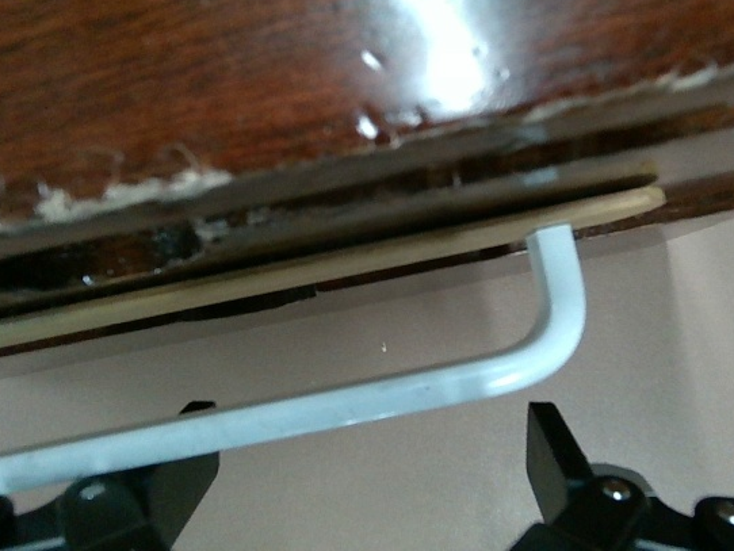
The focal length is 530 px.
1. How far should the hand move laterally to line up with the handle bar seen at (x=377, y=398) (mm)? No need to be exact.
5 mm to the right
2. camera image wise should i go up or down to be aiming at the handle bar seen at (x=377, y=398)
up
